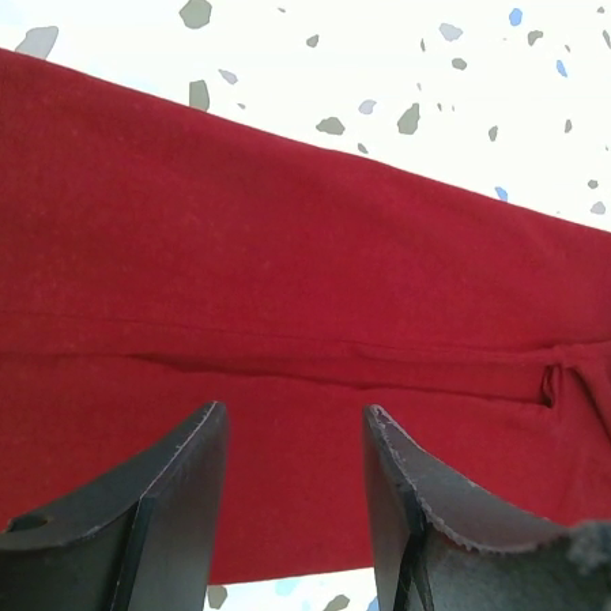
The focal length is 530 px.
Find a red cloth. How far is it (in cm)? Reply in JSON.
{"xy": [139, 259], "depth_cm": 25.7}
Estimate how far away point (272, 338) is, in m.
0.292
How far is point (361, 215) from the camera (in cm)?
31.6
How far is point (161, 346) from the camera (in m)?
0.263
